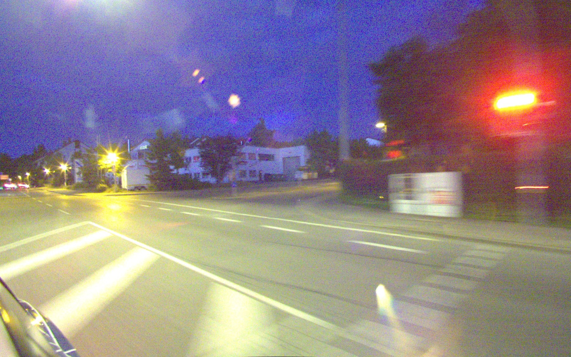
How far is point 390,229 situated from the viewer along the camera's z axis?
8625 millimetres

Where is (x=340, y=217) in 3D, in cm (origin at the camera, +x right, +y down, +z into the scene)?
(220, 146, 1103)

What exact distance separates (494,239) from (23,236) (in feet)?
39.6

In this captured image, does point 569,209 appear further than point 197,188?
No

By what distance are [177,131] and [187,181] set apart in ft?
19.5

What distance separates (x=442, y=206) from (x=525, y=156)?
8.71 ft

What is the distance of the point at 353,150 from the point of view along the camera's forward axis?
72681mm

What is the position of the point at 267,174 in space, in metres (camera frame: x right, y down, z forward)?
(-2.61, -0.54, 58.47)

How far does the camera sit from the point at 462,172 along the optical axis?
965 cm

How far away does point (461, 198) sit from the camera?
32.2 ft

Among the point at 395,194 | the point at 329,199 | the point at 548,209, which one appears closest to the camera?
the point at 548,209

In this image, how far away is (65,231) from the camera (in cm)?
916

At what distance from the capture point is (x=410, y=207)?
10.7 metres

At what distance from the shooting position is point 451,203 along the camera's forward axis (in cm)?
963

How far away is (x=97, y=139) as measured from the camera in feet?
126

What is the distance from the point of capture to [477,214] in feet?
30.3

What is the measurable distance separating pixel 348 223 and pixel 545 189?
17.7ft

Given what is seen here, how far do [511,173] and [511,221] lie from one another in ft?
4.54

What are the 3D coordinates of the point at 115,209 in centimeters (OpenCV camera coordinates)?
(-934, 175, 1677)

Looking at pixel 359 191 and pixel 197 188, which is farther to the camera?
pixel 197 188

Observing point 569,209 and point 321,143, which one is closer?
point 569,209

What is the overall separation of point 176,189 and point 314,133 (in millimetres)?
31869

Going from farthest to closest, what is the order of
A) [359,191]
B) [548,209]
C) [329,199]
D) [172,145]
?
1. [172,145]
2. [329,199]
3. [359,191]
4. [548,209]
